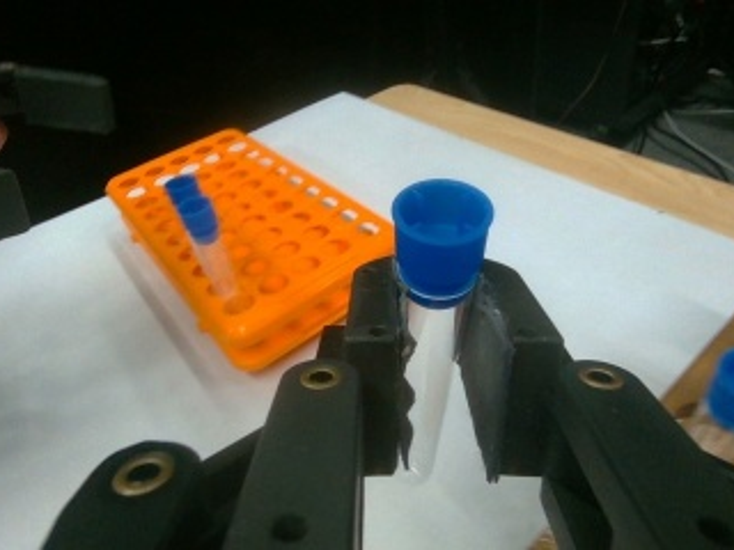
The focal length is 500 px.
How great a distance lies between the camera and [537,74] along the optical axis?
1443mm

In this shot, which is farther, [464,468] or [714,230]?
[714,230]

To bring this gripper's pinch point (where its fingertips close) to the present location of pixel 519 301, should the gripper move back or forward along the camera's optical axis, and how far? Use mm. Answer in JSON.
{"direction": "back", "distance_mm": 29}

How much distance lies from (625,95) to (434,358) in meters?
1.637

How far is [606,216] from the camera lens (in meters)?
0.363

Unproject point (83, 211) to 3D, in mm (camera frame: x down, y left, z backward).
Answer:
(-60, 269, -479)

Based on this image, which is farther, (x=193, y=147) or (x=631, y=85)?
(x=631, y=85)

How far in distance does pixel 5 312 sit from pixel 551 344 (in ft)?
1.410

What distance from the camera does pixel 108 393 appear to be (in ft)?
1.009

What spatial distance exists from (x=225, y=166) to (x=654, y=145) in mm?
1621

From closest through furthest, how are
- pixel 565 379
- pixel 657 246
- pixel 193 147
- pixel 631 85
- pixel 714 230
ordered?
pixel 565 379, pixel 657 246, pixel 714 230, pixel 193 147, pixel 631 85

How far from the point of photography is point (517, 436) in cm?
8.0

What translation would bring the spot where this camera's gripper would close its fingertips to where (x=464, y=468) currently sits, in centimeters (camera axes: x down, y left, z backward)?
(8.7, -3.5, -12.7)

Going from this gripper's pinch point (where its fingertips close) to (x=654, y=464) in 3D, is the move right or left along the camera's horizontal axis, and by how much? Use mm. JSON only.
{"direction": "right", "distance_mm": 19}

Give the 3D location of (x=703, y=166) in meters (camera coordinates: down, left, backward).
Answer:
(-0.331, -1.020, -1.471)

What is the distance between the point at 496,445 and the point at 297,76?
129.2 centimetres

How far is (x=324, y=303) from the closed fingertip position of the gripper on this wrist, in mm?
195

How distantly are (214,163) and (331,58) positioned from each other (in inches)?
40.12

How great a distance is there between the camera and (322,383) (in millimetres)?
70

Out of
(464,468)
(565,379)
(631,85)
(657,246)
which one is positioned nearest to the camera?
(565,379)

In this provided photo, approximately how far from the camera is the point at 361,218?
32.2 cm

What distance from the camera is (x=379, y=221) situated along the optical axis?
1.037 feet

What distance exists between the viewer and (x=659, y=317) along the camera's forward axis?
0.942 ft

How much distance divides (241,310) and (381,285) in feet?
0.675

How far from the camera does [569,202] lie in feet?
1.254

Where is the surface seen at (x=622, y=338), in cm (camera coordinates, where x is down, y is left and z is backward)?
(3.6, -14.7, -28.0)

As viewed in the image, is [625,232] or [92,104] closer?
[92,104]
